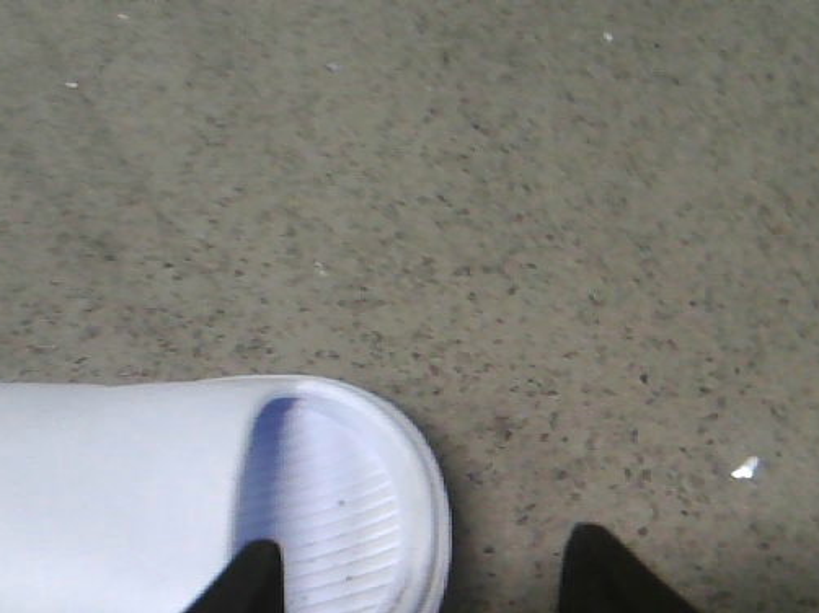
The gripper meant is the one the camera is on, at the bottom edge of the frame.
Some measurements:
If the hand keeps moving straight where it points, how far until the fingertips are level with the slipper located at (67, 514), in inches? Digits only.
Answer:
2.7
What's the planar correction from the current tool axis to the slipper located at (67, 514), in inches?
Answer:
3.3 left, then 1.0 down
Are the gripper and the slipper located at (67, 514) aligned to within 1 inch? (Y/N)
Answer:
N
